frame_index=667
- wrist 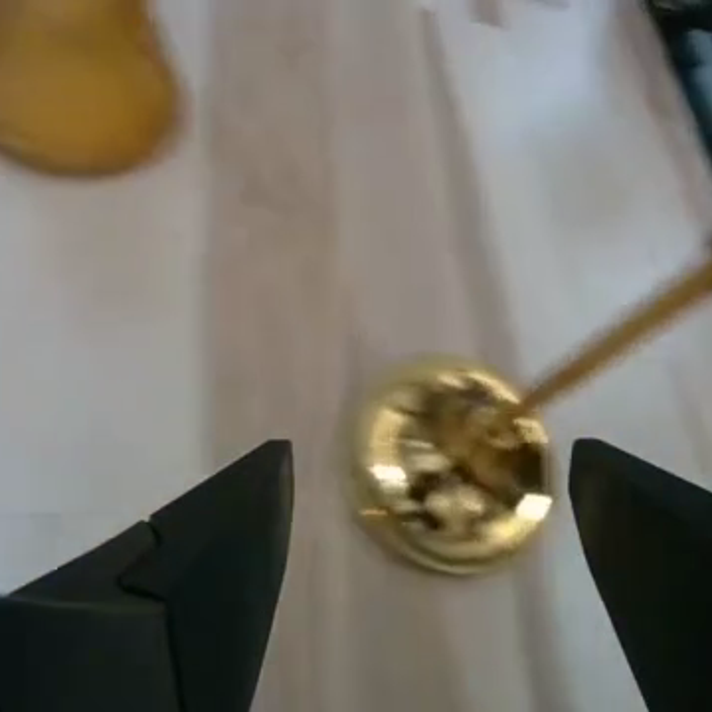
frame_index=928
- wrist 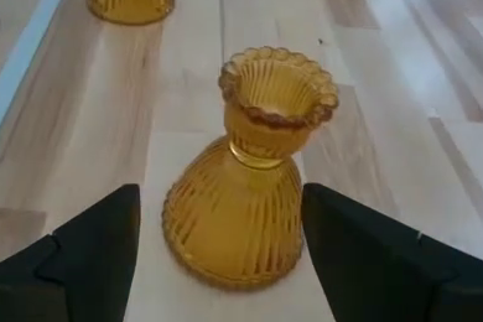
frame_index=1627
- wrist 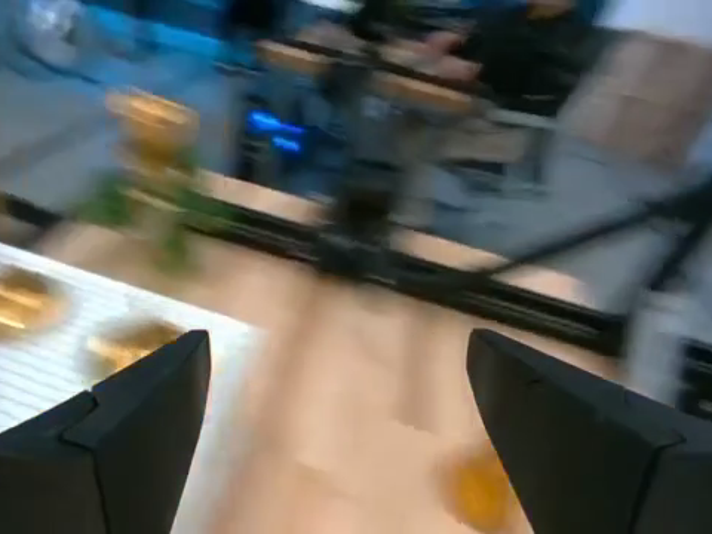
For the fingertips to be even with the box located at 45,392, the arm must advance 14 cm.
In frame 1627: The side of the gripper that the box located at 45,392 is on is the left.
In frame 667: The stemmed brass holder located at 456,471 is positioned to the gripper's right.
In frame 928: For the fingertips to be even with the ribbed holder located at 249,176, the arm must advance 4 cm.
